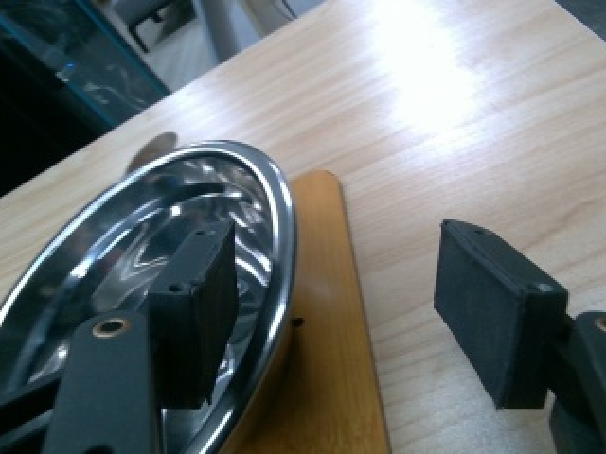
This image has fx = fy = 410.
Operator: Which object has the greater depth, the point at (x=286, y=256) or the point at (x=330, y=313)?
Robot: In this photo, of the point at (x=286, y=256) and the point at (x=330, y=313), the more distant one is the point at (x=330, y=313).
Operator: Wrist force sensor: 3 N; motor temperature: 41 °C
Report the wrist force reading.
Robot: 3 N
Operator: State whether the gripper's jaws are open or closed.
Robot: They are open.
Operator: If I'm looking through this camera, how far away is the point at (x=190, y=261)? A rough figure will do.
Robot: The photo places the point at (x=190, y=261) at a depth of 8 cm.
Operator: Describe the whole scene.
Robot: A shiny round metal dish rests on a brown wooden board on a light wood-grain table. Two dark gripper fingers reach in from the lower part of the view, one over the dish and the other over the table. Bright light reflects off the tabletop, and part of the room is visible beyond its far edge.
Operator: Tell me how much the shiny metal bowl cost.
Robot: I can't tell what the metal bowl cost from a photo.
